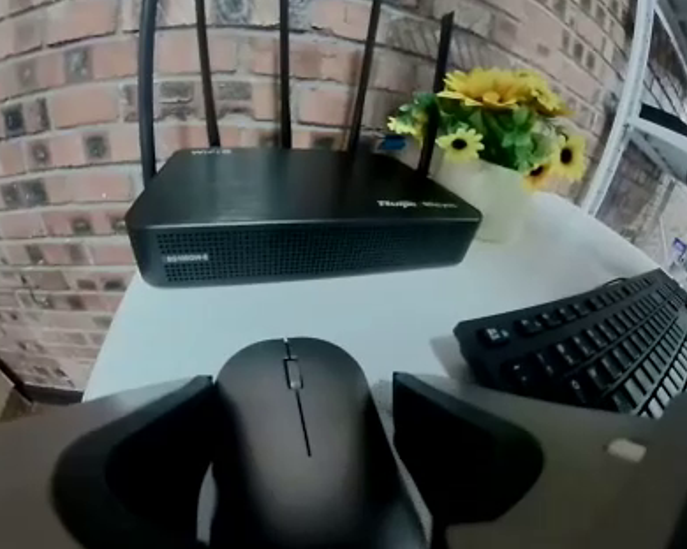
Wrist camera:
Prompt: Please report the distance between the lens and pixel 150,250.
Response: Approx. 12 cm.

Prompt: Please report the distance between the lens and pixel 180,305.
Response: Approx. 13 cm.

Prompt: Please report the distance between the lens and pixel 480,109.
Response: Approx. 19 cm.

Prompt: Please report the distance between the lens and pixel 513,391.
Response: Approx. 10 cm.

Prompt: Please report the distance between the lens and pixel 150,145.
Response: Approx. 17 cm.

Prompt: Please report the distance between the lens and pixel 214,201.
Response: Approx. 14 cm.

